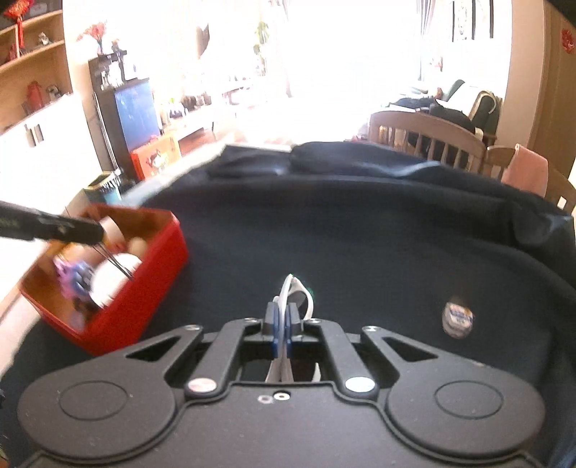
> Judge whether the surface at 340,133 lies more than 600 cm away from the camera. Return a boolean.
false
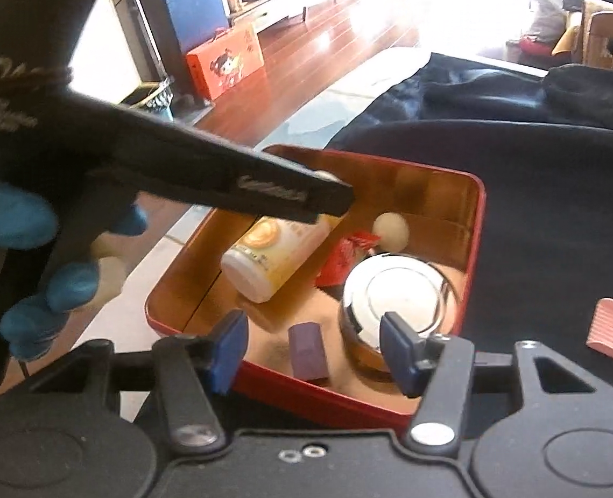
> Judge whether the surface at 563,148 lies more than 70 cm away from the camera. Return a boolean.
false
